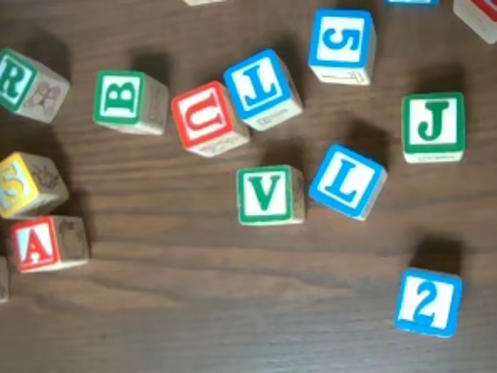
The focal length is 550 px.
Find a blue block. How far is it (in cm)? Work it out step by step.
Pixel: (430, 291)
Edge pixels: (424, 333), (433, 273)
Size in pixels = √((433 − 424)² + (333 − 273)²) = 61 px
Real size ≈ 3.0 cm
Distance = focal length × real size / size in pixels = 550 × 3.0 / 61 = 27.0 cm
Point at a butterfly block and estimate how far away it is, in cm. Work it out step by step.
Pixel: (27, 86)
Edge pixels: (13, 112), (38, 62)
Size in pixels = √((38 − 13)² + (112 − 62)²) = 56 px
Real size ≈ 3.3 cm
Distance = focal length × real size / size in pixels = 550 × 3.3 / 56 = 32.4 cm
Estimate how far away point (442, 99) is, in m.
0.270
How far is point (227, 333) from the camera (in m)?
0.327
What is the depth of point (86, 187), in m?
0.345
